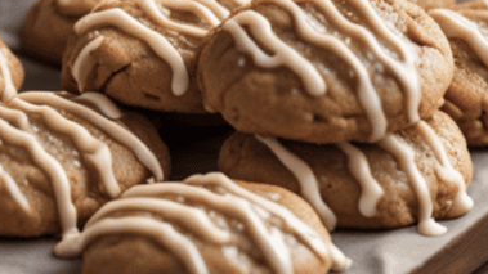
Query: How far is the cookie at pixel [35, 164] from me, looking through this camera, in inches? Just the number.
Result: 21
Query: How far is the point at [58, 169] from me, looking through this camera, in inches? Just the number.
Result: 21
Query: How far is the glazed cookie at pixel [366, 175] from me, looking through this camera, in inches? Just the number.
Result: 21
